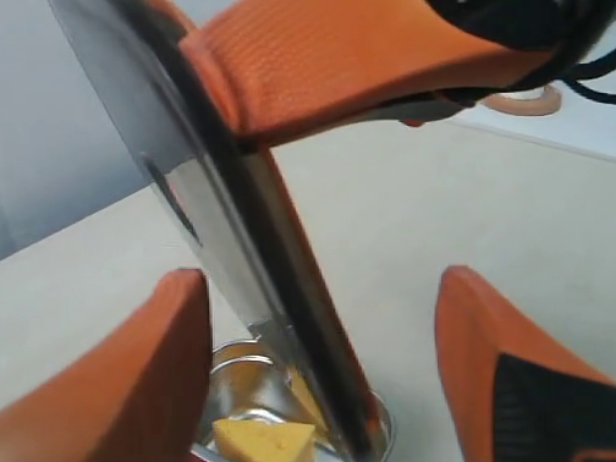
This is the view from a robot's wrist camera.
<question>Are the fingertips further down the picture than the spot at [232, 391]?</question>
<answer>No.</answer>
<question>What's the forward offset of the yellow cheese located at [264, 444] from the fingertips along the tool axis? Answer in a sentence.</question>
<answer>To be level with the yellow cheese located at [264, 444], the gripper must still advance 0.215 m.</answer>
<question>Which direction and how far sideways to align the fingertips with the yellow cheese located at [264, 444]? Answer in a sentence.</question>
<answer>The lateral shift required before the jaws line up with the yellow cheese located at [264, 444] is 0.038 m to the left.</answer>
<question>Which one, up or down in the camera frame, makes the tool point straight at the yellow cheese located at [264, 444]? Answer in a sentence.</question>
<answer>Seen from the hand camera, aiming at the yellow cheese located at [264, 444] calls for a shift down.</answer>
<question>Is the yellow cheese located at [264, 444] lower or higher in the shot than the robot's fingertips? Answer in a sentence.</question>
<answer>In the shot, the yellow cheese located at [264, 444] appears lower than the robot's fingertips.</answer>
